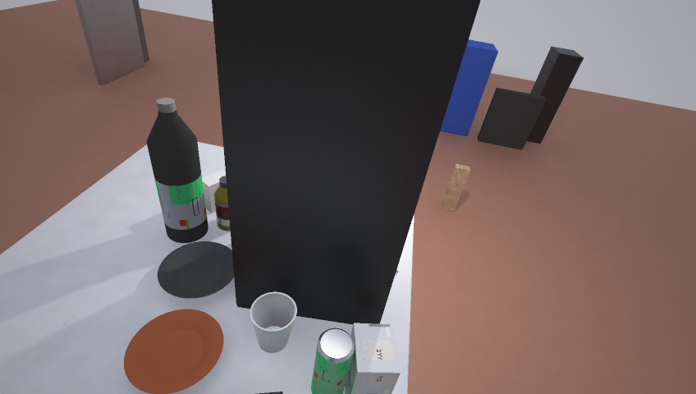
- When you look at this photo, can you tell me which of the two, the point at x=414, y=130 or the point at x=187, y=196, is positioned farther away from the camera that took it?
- The point at x=187, y=196.
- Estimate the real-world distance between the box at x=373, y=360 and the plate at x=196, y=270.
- 42.1 cm.
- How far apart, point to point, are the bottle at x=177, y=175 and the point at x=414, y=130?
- 48.2 cm.
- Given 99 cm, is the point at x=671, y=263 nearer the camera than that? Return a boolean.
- False
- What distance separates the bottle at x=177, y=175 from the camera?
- 70.3 cm.
